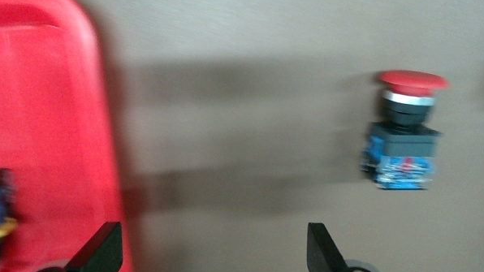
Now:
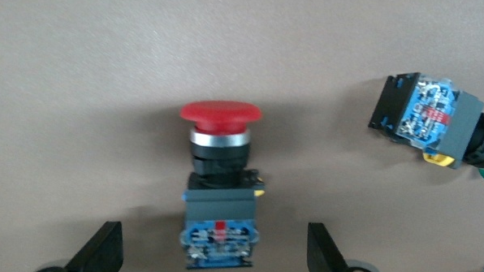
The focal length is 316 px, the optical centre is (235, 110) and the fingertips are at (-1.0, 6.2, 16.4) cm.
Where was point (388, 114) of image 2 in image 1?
out of view
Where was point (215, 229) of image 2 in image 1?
[403, 162]
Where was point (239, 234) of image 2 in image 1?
[421, 167]
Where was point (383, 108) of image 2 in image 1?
out of view
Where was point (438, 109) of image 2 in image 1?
out of view
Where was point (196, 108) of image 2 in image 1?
[396, 75]
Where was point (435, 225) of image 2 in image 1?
out of view
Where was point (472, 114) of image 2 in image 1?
out of view
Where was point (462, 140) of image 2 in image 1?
out of view
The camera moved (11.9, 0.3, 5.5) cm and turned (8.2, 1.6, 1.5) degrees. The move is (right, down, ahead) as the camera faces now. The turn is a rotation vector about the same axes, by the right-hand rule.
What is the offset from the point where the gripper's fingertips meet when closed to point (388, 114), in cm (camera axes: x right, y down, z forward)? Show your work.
Same point in image 1: out of view, so can't triangulate
Estimated depth ≈ 16.5 cm
Right of the camera = (x − centre x) × depth / focal length = (388 − 235) × 16.5 / 316 = 8.0 cm
Down from the camera = (y − centre y) × depth / focal length = (114 − 110) × 16.5 / 316 = 0.2 cm
From the fingertips = (right, down, depth) − fingertips = (8.0, 0.2, 16.5) − (-1.0, 6.2, 16.4) = (9.0, -6.0, 0.1) cm
Between the fingers? no
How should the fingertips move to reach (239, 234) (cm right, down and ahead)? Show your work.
Same point in image 1: (421, 167)
Lens distortion: small
Corrected for the turn = (421, 167) rotated by (-8.2, -1.6, -1.5) degrees = (418, 209)
Parallax in x = 418 − 239 = 179 px
Pixels from centre = 418 − 235 = 183 px
Depth = (focal length × move right − pixels from centre × move ahead) / parallax = (316 × 11.9 − 183 × 5.5) / 179 = (3760.4 − 1006.5) / 179 = 2753.9 / 179 = 15.4 cm
Right of the camera = (x − centre x) × depth / focal length = (239 − 235) × 15.4 / 316 = 0.2 cm
Down from the camera = (y − centre y) × depth / focal length = (234 − 110) × 15.4 / 316 = 6.0 cm
From the fingertips = (right, down, depth) − fingertips = (0.2, 6.0, 15.4) − (-1.0, 6.2, 16.4) = (1.2, -0.2, -1.0) cm
Between the fingers? yes
